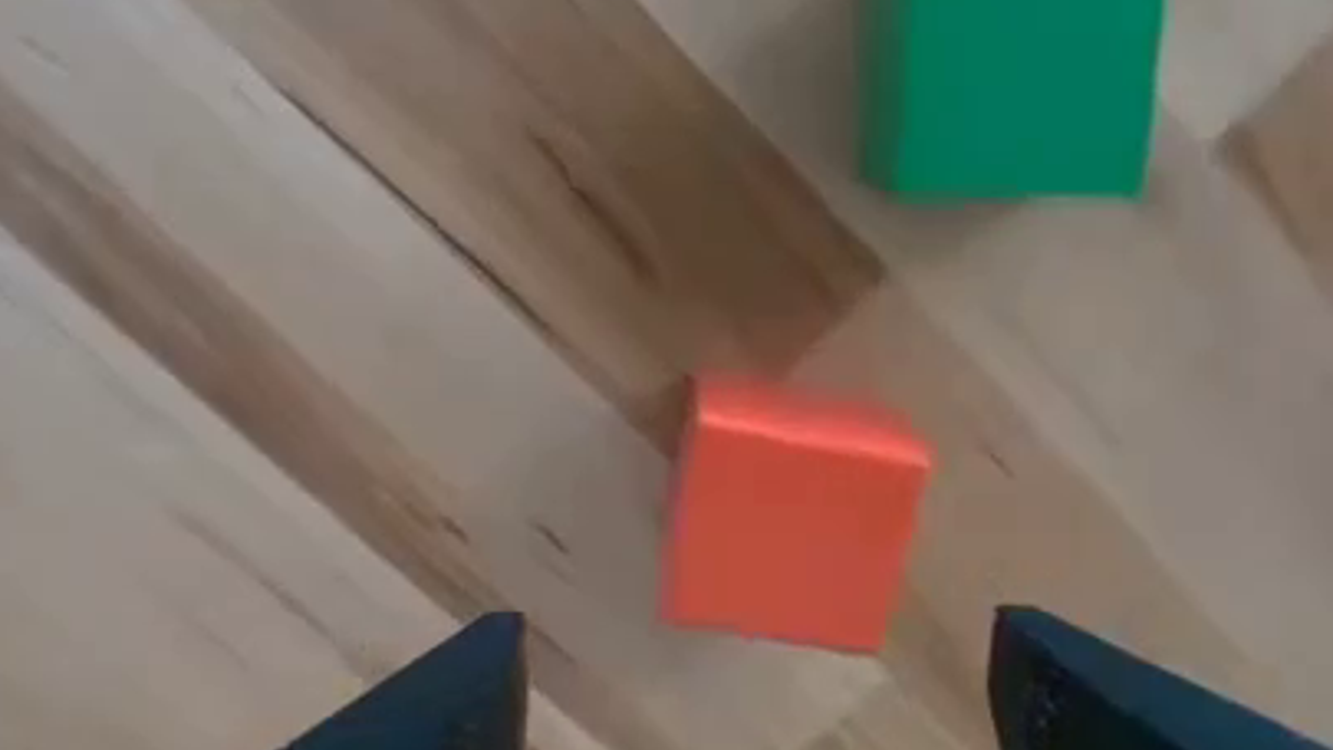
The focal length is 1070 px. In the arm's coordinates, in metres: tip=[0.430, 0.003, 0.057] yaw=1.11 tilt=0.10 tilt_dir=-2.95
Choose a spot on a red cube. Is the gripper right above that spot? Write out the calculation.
Red cube: pixel (794, 518)
Going straight down, the gripper lands at: (762, 544)
Error right in the picture ≈ 0.004 m
Error up in the picture ≈ 0.003 m
Picture right, in the arm's axes = (cos(yaw), sin(yaw)) = (cos(1.11), sin(1.11)) = (0.445, 0.896)
Picture up, in the arm's axes = (-sin(yaw), cos(yaw)) = (-0.896, 0.445)
Move = error right × picture right + error up × picture up = 0.004 × (0.445, 0.896) + 0.003 × (-0.896, 0.445) = (-0.001, 0.005) m
New position = tip + move = (0.430, 0.003) + (-0.001, 0.005) = (0.429, 0.008) m
Length of the move = √((-0.001)² + 0.005²) = 0.005 m
Lined up (within 0.02 m)? 0.005 < 0.02, so yes
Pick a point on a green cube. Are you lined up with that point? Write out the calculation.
Green cube: pixel (1015, 64)
Going straight down, the gripper lands at: (762, 544)
Error right in the picture ≈ 0.028 m
Error up in the picture ≈ 0.059 m
Picture right, in the arm's axes = (cos(yaw), sin(yaw)) = (cos(1.11), sin(1.11)) = (0.445, 0.896)
Picture up, in the arm's axes = (-sin(yaw), cos(yaw)) = (-0.896, 0.445)
Move = error right × picture right + error up × picture up = 0.028 × (0.445, 0.896) + 0.059 × (-0.896, 0.445) = (-0.040, 0.051) m
New position = tip + move = (0.430, 0.003) + (-0.040, 0.051) = (0.390, 0.054) m
Length of the move = √((-0.040)² + 0.051²) = 0.065 m
Lined up (within 0.02 m)? 0.065 ≥ 0.02, so no
